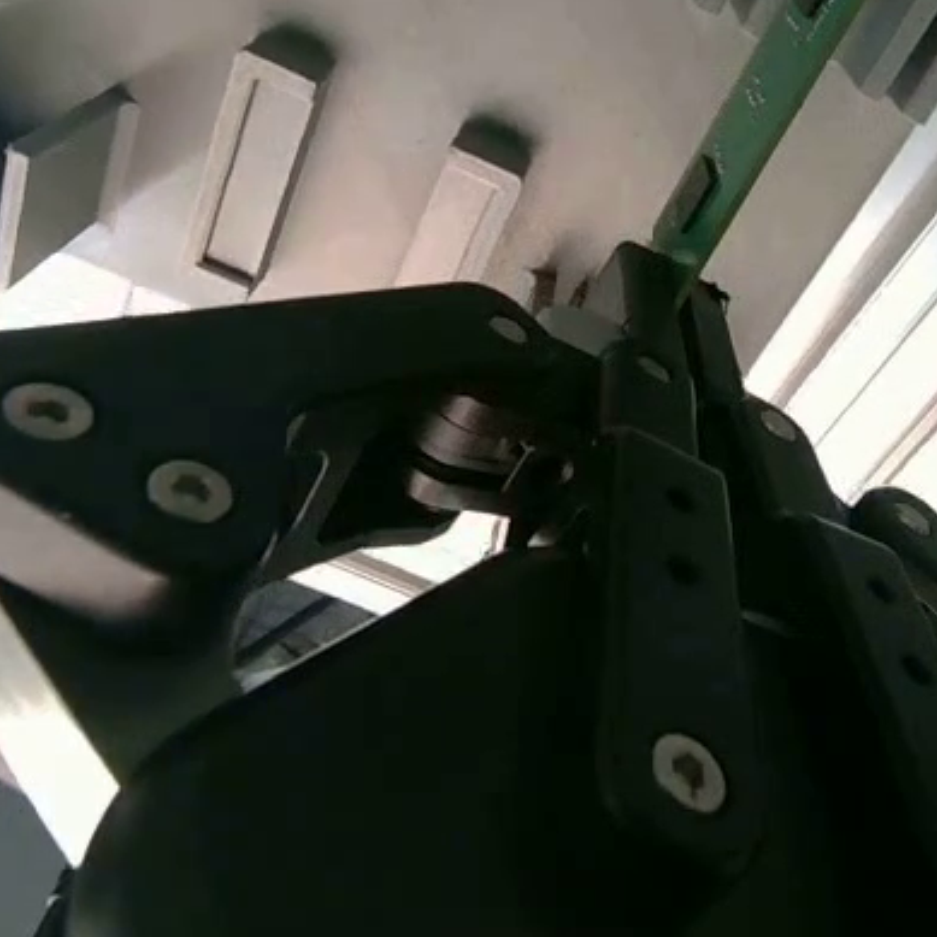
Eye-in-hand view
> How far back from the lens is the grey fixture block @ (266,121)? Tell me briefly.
Along the camera's viewing axis, the grey fixture block @ (266,121) is 20.5 cm out.
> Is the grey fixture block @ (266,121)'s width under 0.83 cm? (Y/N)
N
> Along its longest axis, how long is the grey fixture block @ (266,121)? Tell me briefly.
The physical length of the grey fixture block @ (266,121) comes to roughly 5.9 cm.
